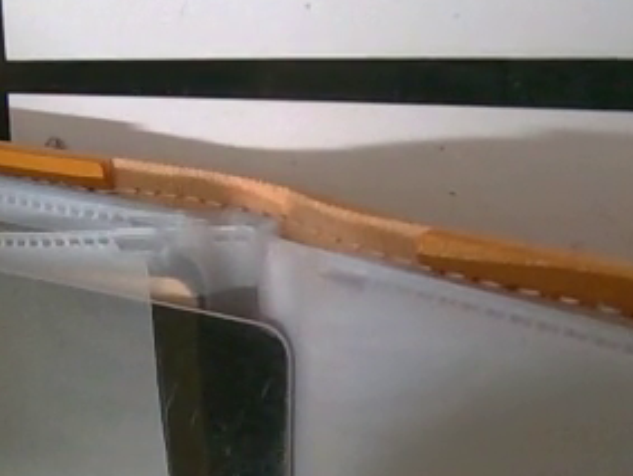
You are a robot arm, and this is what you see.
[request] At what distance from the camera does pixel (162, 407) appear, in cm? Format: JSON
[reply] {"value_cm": 9.3}
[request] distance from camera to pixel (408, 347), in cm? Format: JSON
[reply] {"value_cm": 7.7}
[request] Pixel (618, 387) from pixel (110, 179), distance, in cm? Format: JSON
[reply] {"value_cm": 6.0}
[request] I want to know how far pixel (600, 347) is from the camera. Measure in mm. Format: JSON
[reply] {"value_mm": 69}
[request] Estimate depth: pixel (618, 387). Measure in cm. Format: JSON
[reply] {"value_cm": 6.9}
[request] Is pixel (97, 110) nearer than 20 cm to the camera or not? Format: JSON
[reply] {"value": true}
